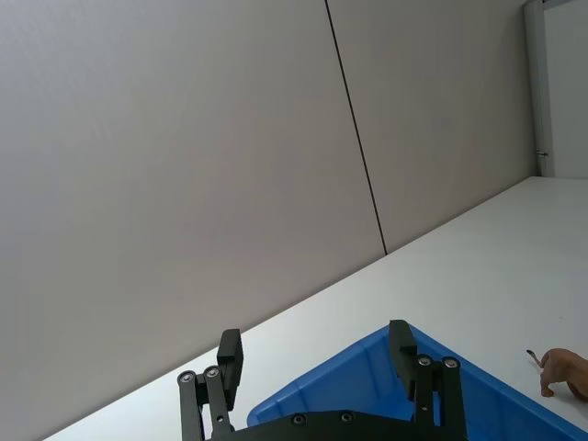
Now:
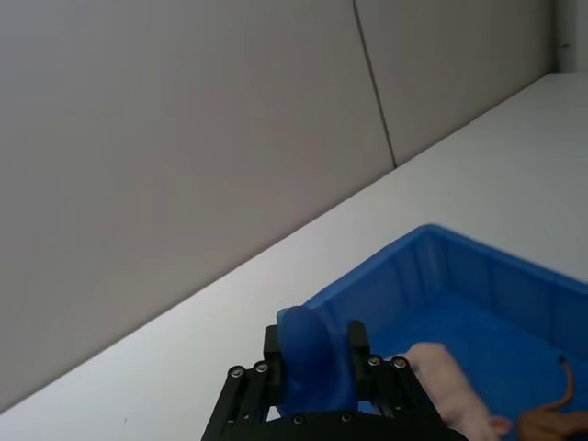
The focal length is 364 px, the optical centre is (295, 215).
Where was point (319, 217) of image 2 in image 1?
[310, 297]
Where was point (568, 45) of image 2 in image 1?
[547, 154]
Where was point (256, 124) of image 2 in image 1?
[258, 209]
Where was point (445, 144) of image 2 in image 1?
[433, 235]
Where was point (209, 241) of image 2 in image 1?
[204, 313]
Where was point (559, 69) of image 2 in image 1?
[541, 173]
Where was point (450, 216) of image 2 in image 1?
[430, 309]
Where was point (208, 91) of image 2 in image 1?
[217, 179]
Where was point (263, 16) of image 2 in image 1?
[272, 120]
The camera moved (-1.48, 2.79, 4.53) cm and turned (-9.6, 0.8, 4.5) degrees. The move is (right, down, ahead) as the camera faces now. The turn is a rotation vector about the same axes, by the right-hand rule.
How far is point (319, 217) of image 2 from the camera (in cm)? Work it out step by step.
In image 1: (310, 297)
Lens distortion: small
Without the rotation = (310, 297) rotated by (9.6, -0.8, -4.5) degrees = (308, 234)
Parallax in y = 234 - 217 = 17 px
Pixels from centre = 234 - 215 = 19 px
Depth = (focal length * move down - pixels from centre * move ahead) / parallax = (364 * 2.79 - 19 * 4.53) / 17 = (1015.56 - 86.07) / 17 = 929.49 / 17 = 54.7 cm
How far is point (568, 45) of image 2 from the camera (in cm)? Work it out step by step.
In image 1: (547, 154)
Lens distortion: small
Without the rotation = (547, 154) rotated by (9.6, -0.8, -4.5) degrees = (543, 69)
Parallax in x = 543 - 568 = -25 px
Pixels from centre = 543 - 295 = 248 px
Depth = (focal length * move right - pixels from centre * move ahead) / parallax = (364 * (-1.48) - 248 * 4.53) / (-25) = (-538.72 - 1123.44) / (-25) = -1662.16 / (-25) = 66.5 cm
